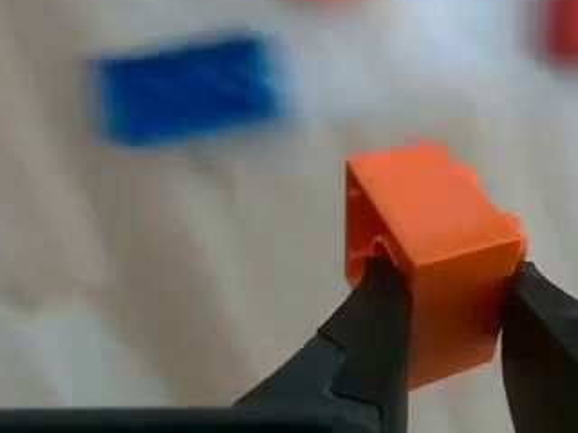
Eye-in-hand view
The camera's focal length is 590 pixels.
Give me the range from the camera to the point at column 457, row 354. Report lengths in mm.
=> 103 mm
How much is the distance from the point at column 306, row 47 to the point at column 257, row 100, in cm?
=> 3 cm
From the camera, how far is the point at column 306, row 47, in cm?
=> 23 cm
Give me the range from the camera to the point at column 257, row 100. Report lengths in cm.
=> 22 cm
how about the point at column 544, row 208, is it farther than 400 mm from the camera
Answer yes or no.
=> no
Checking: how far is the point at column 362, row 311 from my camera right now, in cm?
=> 8 cm
